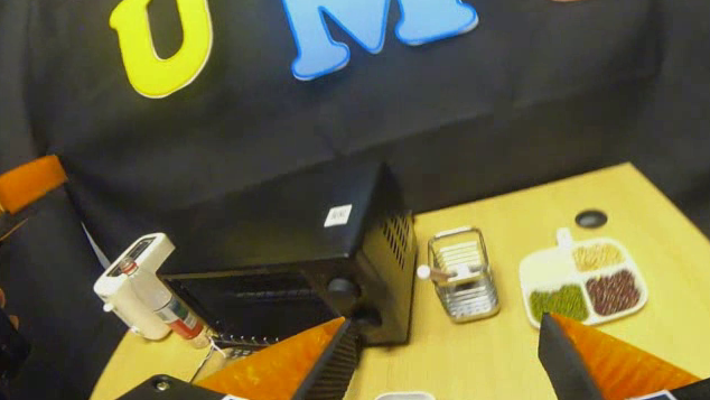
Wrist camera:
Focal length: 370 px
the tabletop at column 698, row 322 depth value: 23.6 cm
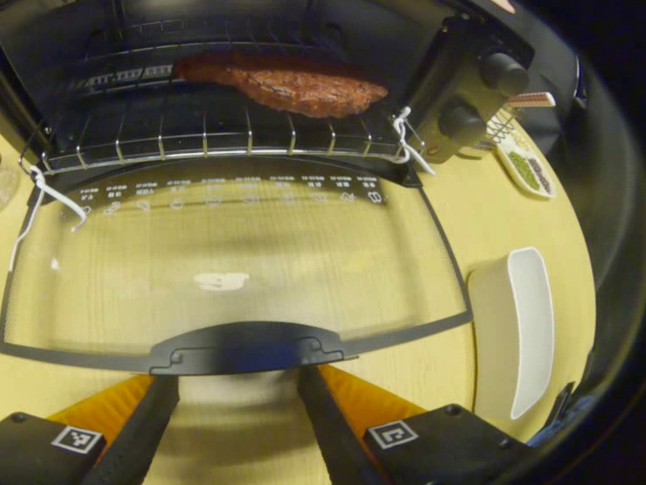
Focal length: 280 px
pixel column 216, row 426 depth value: 12.2 cm
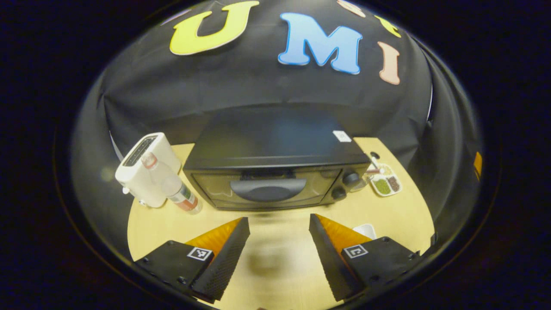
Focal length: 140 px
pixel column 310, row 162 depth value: 17.4 cm
